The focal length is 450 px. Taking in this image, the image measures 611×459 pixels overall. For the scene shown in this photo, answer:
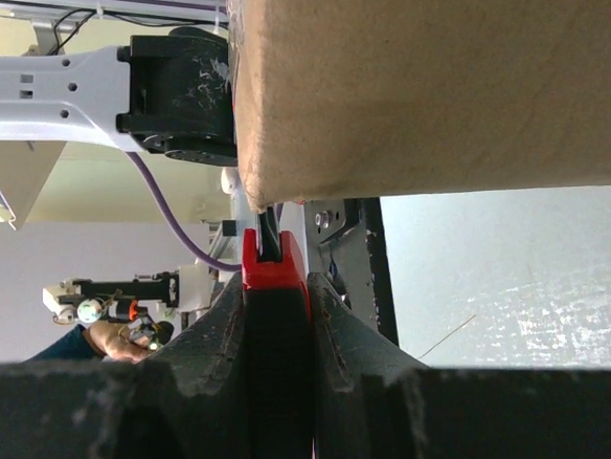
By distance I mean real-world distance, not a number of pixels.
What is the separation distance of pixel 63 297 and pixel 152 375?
3.267ft

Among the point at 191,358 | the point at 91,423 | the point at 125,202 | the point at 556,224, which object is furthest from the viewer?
the point at 125,202

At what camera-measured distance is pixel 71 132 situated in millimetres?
300

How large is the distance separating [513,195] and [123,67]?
24.8 centimetres

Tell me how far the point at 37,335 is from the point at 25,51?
1.446 meters

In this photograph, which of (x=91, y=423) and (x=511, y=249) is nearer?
(x=91, y=423)

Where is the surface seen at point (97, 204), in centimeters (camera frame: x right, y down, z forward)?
(-90.8, -10.7, 191.7)

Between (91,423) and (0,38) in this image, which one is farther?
(0,38)

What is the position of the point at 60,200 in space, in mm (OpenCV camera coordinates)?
(-1043, -122, 1855)

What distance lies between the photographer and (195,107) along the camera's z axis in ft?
0.973

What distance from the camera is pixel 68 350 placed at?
2.806 ft

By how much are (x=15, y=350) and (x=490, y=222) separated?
2108 millimetres

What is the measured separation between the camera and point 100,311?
2.964 ft

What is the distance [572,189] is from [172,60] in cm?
24.7

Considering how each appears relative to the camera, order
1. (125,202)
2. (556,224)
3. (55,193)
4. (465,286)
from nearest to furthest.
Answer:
(556,224) → (465,286) → (55,193) → (125,202)

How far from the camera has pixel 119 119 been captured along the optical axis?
0.293 metres

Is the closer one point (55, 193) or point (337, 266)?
point (337, 266)

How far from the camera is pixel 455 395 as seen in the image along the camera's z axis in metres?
0.036

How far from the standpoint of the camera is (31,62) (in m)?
0.282

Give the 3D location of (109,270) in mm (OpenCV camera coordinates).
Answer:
(-879, 185, 1972)

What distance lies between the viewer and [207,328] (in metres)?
0.099

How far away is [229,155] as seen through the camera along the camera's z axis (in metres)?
0.327

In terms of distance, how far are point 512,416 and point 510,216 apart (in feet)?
0.540
